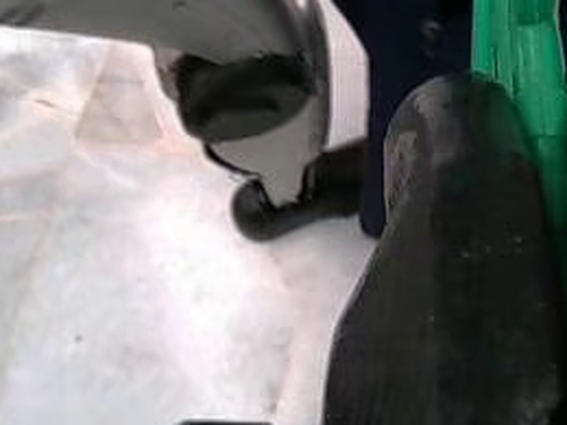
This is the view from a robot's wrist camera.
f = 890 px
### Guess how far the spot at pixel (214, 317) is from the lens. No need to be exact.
Depth: 33 in.

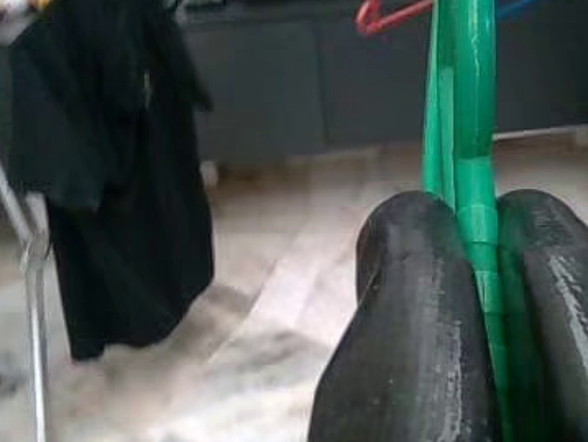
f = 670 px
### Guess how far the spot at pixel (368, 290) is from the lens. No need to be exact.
Depth: 3 in.

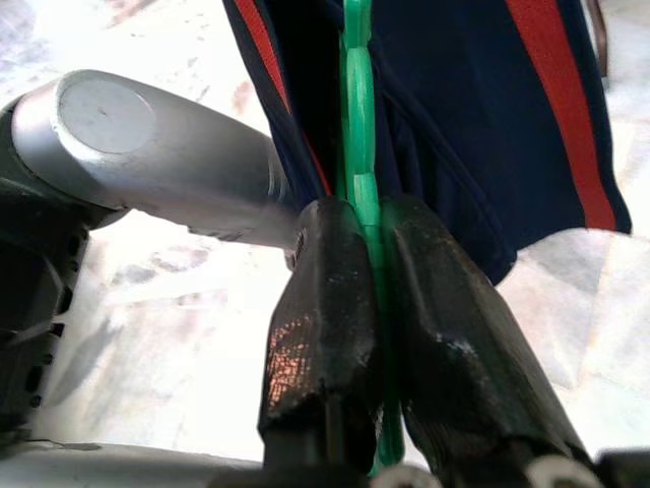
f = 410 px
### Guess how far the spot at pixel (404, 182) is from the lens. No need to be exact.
Depth: 5 in.

